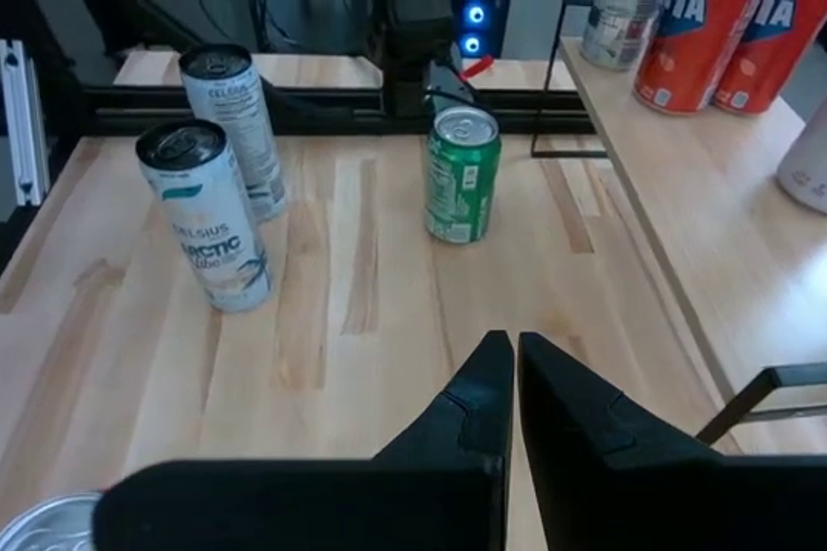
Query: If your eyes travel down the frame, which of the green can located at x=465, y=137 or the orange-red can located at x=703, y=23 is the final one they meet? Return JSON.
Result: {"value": "the green can"}
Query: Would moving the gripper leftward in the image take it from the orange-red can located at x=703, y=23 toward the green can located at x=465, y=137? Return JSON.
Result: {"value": "yes"}
